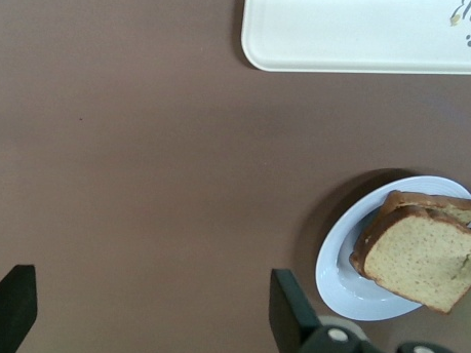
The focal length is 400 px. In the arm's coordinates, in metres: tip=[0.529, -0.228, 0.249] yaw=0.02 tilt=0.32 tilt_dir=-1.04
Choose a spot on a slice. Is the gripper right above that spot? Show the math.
Slice: at (418, 253)
Going straight down, the gripper lands at: (127, 113)
Gap right in the image ≈ 0.315 m
Gap up in the image ≈ -0.171 m
Image right, in the arm's axes = (cos(yaw), sin(yaw)) = (cos(0.02), sin(0.02)) = (1.000, 0.020)
Image up, in the arm's axes = (-sin(yaw), cos(yaw)) = (-0.020, 1.000)
Move = gap right · image right + gap up · image up = 0.315 · (1.000, 0.020) + (-0.171) · (-0.020, 1.000) = (0.318, -0.165) m
New position = tip + move = (0.529, -0.228) + (0.318, -0.165) = (0.847, -0.393) m
Length of the move = √(0.318² + (-0.165)²) = 0.358 m
Lined up (within 0.02 m)? 0.358 ≥ 0.02, so no
